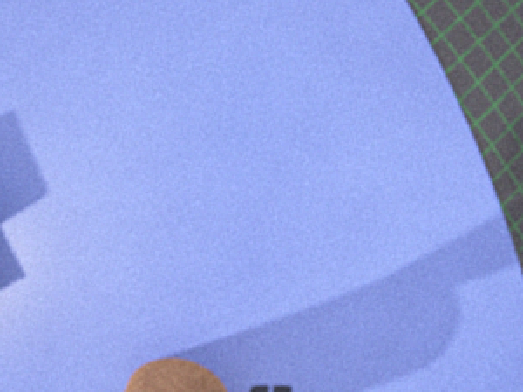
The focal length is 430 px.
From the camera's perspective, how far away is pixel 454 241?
0.119 m

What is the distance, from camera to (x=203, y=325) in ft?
0.401

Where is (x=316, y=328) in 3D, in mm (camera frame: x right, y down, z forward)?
(16, 40, 123)

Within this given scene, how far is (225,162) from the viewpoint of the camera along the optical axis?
0.372 ft

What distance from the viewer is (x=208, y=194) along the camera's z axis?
0.115m

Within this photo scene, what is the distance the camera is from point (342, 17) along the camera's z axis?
0.107 metres

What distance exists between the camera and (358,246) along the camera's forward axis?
11.9cm

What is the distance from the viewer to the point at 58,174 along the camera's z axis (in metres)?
0.113

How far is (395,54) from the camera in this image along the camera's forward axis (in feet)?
0.357

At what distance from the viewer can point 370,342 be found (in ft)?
0.410
